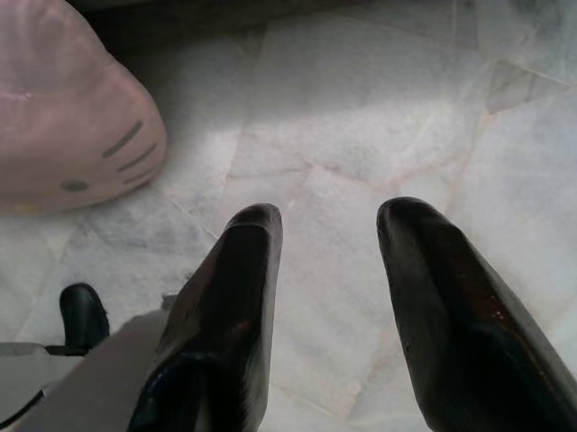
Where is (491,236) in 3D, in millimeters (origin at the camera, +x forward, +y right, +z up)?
(616, 346, -43)

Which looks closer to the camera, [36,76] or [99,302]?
[36,76]

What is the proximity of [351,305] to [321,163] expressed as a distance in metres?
0.251

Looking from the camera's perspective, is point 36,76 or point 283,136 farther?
point 283,136

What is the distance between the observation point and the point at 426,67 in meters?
0.621

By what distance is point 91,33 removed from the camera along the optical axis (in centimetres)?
40.9

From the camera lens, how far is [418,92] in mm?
621

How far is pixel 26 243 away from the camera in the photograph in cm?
63.5

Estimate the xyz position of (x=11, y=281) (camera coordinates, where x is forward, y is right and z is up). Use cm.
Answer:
(63.5, -48.9, -12.4)

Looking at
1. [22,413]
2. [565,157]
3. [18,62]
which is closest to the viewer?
[18,62]

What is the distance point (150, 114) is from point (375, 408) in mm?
606

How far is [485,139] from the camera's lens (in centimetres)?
61.7

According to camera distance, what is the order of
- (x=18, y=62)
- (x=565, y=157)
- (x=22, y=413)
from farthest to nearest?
(x=565, y=157) > (x=22, y=413) > (x=18, y=62)

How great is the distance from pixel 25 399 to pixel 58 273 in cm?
23.8

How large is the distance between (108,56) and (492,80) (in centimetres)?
59.8

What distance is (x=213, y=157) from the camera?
2.065 ft

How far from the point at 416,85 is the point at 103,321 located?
2.236ft

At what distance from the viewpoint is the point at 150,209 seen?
63.0 centimetres

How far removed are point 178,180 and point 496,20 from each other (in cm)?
61.1

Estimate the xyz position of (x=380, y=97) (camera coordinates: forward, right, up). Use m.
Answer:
(0.623, 0.157, 0.195)

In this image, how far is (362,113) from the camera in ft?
2.047

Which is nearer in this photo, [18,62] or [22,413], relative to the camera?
[18,62]

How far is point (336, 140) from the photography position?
626 mm
